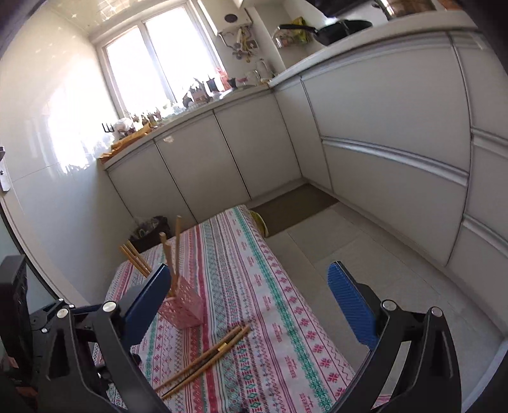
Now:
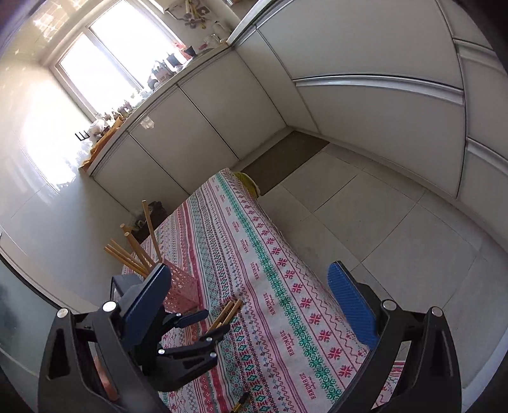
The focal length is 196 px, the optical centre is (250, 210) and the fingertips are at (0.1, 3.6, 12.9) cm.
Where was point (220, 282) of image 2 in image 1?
[229, 308]
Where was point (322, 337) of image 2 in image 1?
[323, 364]
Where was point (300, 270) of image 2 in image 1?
[308, 308]
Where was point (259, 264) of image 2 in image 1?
[271, 298]
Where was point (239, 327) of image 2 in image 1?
[244, 349]
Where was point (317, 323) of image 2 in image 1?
[320, 352]
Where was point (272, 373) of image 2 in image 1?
[273, 392]
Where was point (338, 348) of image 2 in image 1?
[336, 373]
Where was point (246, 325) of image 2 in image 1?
[251, 348]
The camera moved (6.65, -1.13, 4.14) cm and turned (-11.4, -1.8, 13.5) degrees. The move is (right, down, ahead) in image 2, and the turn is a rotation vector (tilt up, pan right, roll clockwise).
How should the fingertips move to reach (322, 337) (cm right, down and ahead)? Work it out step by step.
Match in image 1: (323, 364)
Lens distortion: too large to triangulate
Depth by eye ≈ 19.3 cm
Right of the camera ≈ 8.9 cm
Down from the camera ≈ 15.8 cm
Offset = (right, down, depth) - fingertips = (8.9, 15.8, 19.3) - (0.1, 3.6, 12.9) = (8.8, 12.2, 6.4) cm
Between the fingers? no
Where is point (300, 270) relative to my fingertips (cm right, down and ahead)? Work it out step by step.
Match in image 1: (308, 308)
Lens distortion: too large to triangulate
Depth by eye ≈ 29.1 cm
Right of the camera ≈ 7.9 cm
Down from the camera ≈ 9.4 cm
Offset = (right, down, depth) - fingertips = (7.9, 9.4, 29.1) - (0.1, 3.6, 12.9) = (7.8, 5.8, 16.2) cm
Between the fingers? no
